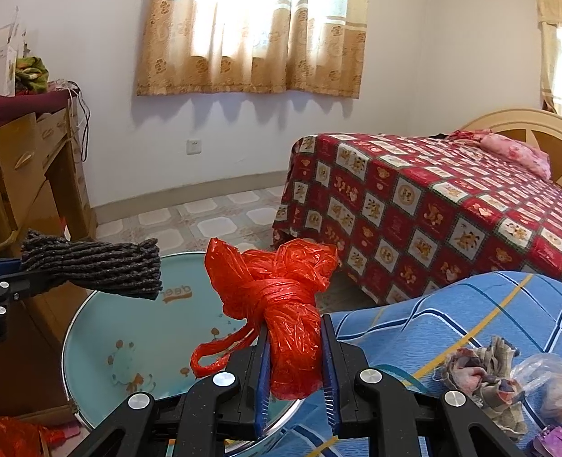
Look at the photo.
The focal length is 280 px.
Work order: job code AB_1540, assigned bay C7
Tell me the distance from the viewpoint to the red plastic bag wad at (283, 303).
11.3 cm
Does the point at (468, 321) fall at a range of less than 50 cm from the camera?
yes
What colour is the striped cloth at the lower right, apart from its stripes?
Mostly blue
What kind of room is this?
It looks like a bedroom with a tiled floor.
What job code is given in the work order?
AB_1540
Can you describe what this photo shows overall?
A black gripper holds a crumpled plastic bag above a round, pale basin in a bedroom, and another arm at the left holds a dark, fuzzy object. More crumpled items lie on a striped cloth at the right. A bed with a patterned cover and a curtained window are in the background.
